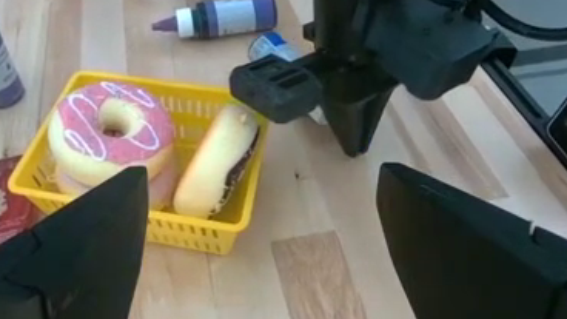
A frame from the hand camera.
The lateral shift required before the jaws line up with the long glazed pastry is 0.5in to the left.
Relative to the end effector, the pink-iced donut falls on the left.
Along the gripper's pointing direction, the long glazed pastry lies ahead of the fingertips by 6.7in.
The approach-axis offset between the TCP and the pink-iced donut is 8.8in.
